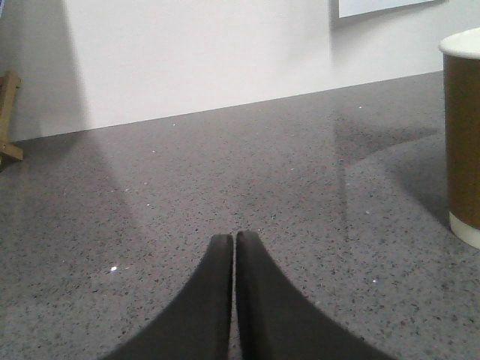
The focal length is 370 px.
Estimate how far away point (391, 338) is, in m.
0.19
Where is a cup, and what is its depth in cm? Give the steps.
Location: (463, 142)
Endpoints: (459, 32), (459, 238)
Size in the image = 238 − 32 = 206 px
Real size ≈ 13.6 cm
Distance from the camera = focal length × real size ÷ size in the image = 370 × 13.6 ÷ 206 = 24.4 cm
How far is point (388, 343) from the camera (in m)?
0.19
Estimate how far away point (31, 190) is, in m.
0.43
